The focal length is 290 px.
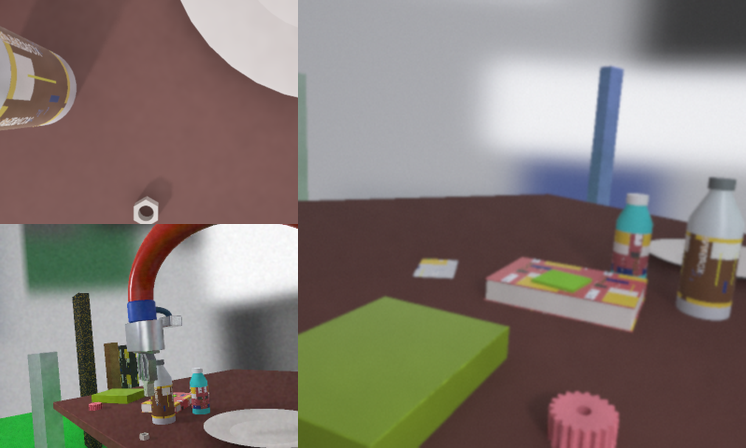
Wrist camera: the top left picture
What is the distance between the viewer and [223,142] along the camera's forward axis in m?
0.237

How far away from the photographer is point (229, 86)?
23.7 cm

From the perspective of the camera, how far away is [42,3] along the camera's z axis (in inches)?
9.78

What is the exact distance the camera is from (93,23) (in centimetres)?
24.5

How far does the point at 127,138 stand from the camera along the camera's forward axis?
0.243 m

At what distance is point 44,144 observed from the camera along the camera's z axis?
0.249m

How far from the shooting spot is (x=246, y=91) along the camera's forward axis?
0.773ft

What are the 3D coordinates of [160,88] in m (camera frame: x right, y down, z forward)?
(0.010, -0.019, 0.241)

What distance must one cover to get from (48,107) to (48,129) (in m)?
0.051

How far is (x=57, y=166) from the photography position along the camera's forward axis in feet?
0.814

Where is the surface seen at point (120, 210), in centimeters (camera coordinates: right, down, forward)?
(-2.4, 8.2, 24.4)

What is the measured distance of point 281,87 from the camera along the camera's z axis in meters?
0.216

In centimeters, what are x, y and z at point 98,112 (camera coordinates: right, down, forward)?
(-4.1, 0.0, 24.5)
